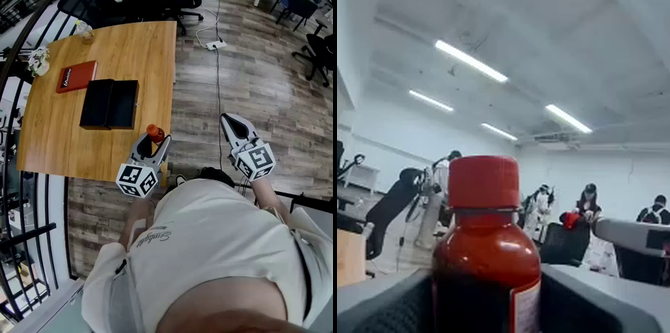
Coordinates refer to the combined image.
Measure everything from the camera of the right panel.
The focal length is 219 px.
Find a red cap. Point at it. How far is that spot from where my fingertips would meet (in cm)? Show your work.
Where the fingertips would meet: at (494, 260), depth ≈ 11.0 cm
Red cap: at (484, 184), depth ≈ 9.5 cm
Ahead = object depth − fingertip depth = 9.5 − 11.0 = -1.5 cm
Right of the fingertips ≈ -0.6 cm
Down from the fingertips ≈ -4.2 cm
Straight-line distance = √(ahead² + right² + down²) = √((-1.5)² + (-0.6)² + (-4.2)²) = 4.5 cm
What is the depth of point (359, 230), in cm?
161.6
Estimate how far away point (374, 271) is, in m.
1.844
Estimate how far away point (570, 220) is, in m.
2.562
